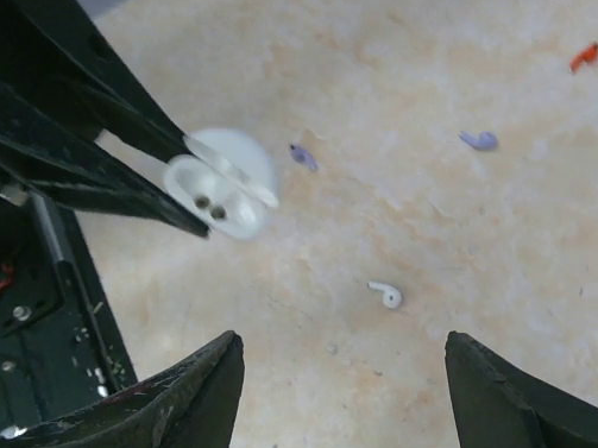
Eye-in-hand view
The white earbud at (392, 297) appears at a camera distance of 15 inches.
From the hand's current position, the white earbud at (392, 297) is to the right.
